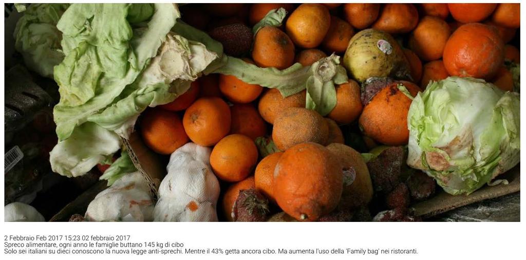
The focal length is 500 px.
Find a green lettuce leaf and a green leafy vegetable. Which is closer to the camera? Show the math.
Green lettuce leaf: at (294, 79), depth ≈ 66.8 cm
Green leafy vegetable: at (116, 76), depth ≈ 59.8 cm
Depths: 59.8 < 66.8
Answer: green leafy vegetable
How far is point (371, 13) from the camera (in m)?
0.713
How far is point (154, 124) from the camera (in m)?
0.651
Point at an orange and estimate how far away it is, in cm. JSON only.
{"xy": [307, 181], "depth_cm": 47.6}
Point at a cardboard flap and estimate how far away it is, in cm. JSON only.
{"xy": [464, 200], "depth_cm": 59.9}
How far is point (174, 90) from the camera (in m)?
0.610
